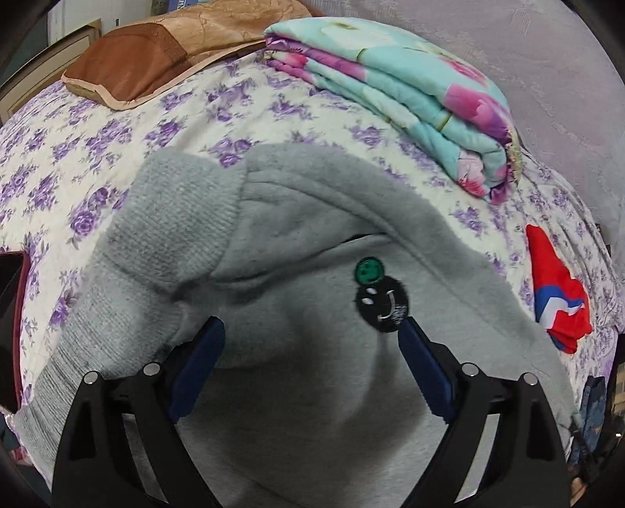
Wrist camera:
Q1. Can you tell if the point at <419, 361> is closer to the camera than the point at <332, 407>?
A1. Yes

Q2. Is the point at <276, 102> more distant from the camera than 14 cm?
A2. Yes

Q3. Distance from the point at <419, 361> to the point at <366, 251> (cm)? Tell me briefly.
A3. Close to 8.0 cm.

